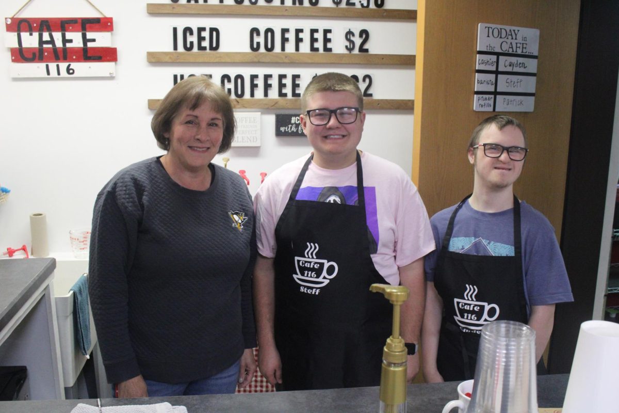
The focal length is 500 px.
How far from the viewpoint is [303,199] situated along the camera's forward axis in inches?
60.1

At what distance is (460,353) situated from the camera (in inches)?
58.6

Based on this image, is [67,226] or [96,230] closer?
[96,230]

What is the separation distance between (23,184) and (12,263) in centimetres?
103

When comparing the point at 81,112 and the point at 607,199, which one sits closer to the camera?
the point at 607,199

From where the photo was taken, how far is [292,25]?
2750 mm

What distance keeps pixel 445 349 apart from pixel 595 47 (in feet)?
4.73

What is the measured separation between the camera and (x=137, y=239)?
1288mm

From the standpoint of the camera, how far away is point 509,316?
57.1 inches

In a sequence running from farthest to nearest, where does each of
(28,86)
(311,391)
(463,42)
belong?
(28,86)
(463,42)
(311,391)

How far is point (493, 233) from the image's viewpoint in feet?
4.83

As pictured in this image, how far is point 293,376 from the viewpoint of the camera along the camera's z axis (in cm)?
156

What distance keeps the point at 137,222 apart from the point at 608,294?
7.34ft

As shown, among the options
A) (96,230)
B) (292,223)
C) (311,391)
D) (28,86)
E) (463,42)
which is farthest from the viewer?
(28,86)

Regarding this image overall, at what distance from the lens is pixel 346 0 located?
9.05 feet

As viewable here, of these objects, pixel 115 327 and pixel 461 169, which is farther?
pixel 461 169

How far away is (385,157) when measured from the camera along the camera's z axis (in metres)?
2.93

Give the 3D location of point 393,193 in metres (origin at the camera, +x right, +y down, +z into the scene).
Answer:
(0.25, -0.04, 1.51)

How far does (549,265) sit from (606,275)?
1022mm

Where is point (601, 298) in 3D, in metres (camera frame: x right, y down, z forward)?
(1.30, 0.41, 2.24)

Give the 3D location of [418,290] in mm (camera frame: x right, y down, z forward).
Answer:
(338, 261, 1554)

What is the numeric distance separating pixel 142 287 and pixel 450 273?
87 cm

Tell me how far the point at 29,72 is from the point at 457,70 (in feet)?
7.12
